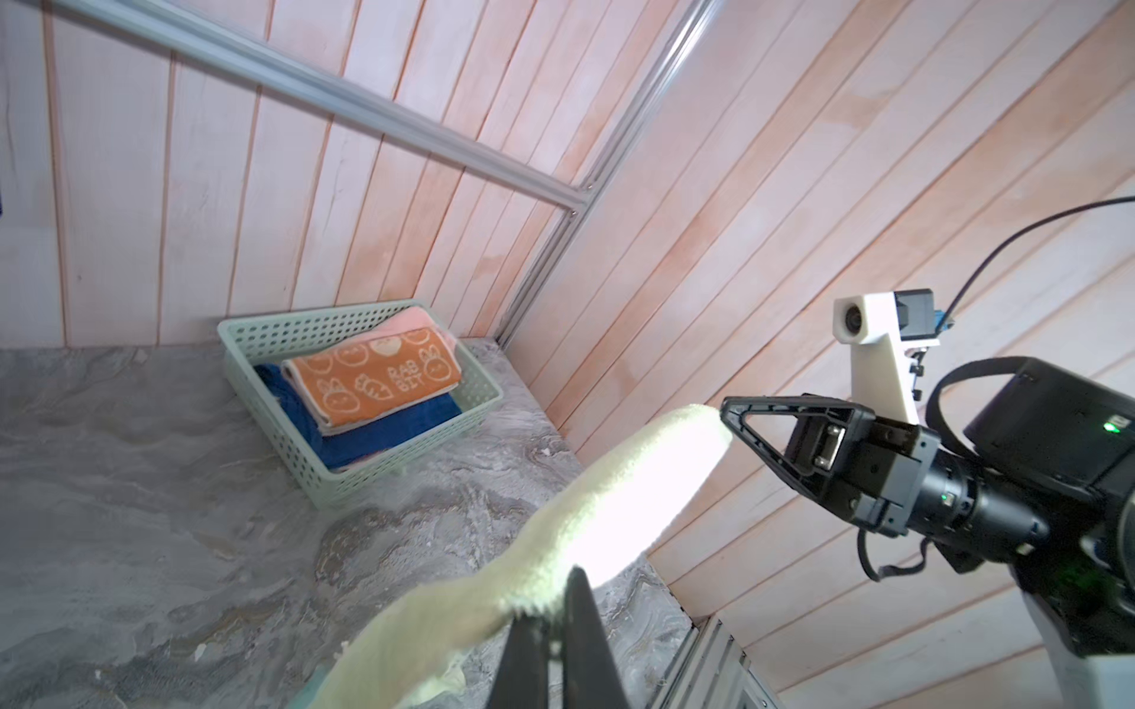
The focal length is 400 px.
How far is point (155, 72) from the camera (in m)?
0.373
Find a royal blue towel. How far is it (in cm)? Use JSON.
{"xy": [340, 449], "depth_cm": 52.9}
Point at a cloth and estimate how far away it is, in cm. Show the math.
Position in the image: (356, 382)
Endpoints: (303, 399), (450, 352)
Apparent size = sqrt((450 - 303)^2 + (399 - 352)^2) = 154 px
Real size: about 24.5 cm
Depth = focal length * real size / apparent size = 400 * 24.5 / 154 = 63.6 cm
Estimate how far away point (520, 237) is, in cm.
84.2
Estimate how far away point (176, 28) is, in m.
0.344
